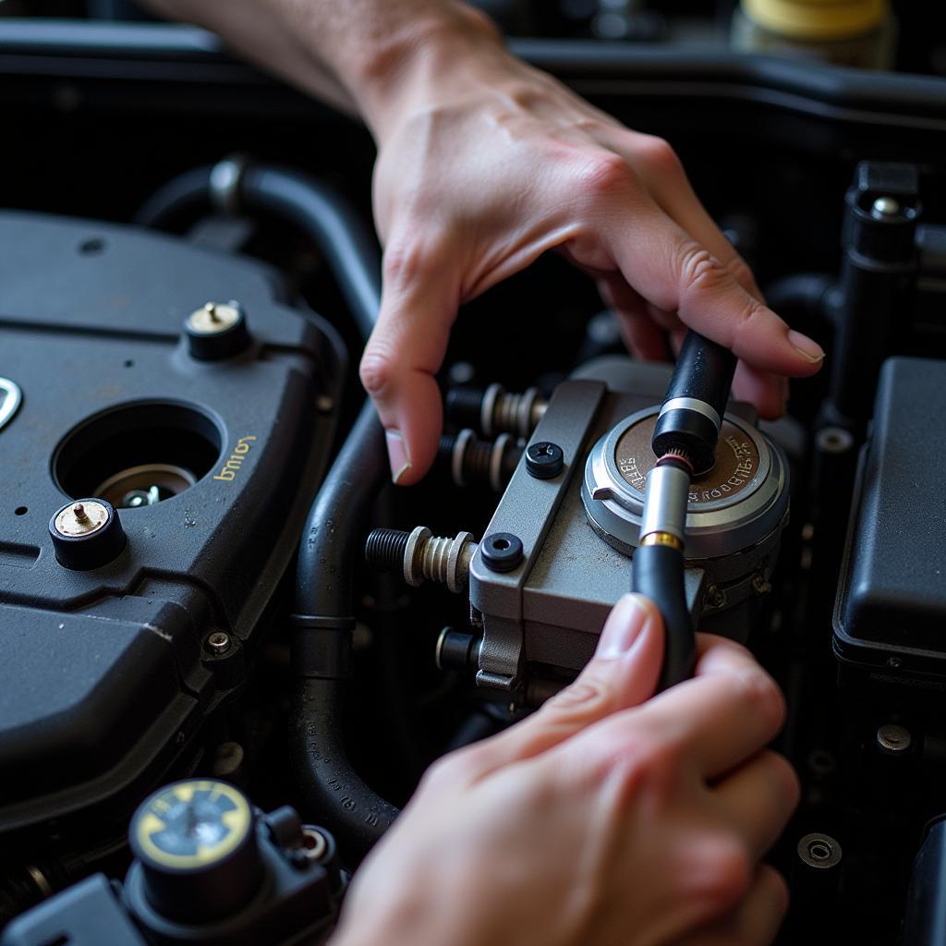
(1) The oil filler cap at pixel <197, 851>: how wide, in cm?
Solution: 5.0 cm.
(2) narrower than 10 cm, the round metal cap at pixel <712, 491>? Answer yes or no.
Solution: Yes.
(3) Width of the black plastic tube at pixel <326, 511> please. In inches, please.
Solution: 1.1 in.
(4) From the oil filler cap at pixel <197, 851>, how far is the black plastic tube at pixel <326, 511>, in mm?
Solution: 194 mm.
